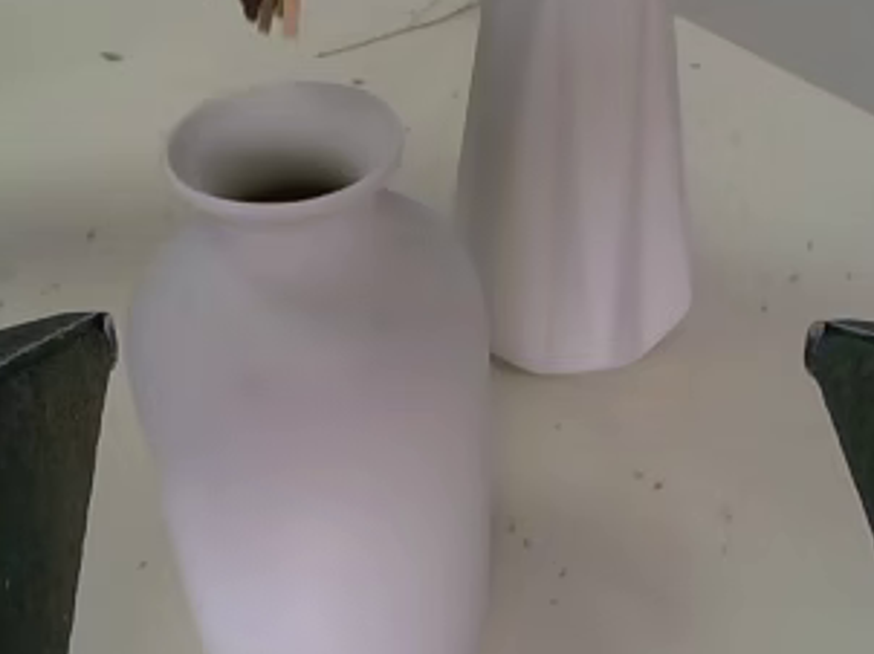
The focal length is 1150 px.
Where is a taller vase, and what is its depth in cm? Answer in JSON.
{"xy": [571, 166], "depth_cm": 32.1}
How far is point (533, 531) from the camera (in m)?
0.316
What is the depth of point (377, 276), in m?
0.218
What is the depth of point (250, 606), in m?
0.253
